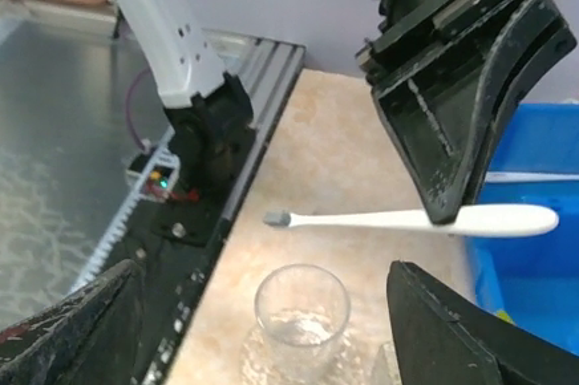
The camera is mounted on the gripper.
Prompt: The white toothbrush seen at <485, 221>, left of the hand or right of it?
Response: right

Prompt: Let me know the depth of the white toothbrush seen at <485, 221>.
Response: 27.0 centimeters

